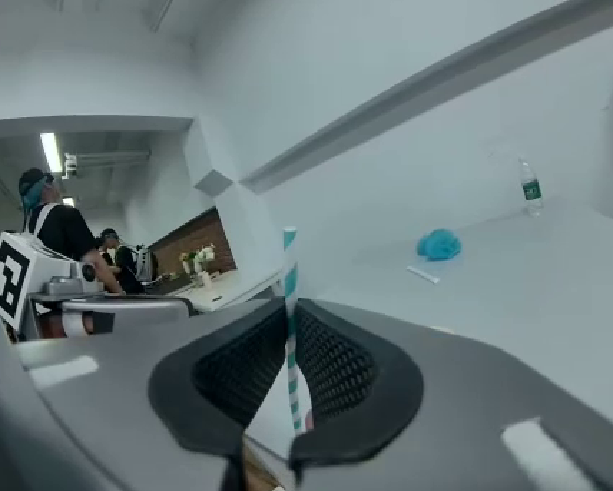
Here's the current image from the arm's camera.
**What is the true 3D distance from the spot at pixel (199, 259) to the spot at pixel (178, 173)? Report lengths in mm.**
Around 1541 millimeters.

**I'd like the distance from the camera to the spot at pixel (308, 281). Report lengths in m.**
Roughly 1.726 meters from the viewpoint.

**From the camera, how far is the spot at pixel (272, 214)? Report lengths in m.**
Its depth is about 1.702 meters.

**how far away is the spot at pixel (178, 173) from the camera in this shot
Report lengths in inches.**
It's 91.5 inches away.

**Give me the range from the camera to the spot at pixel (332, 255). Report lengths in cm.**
Roughly 150.7 centimeters.

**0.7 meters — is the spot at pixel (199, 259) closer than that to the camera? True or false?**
False.

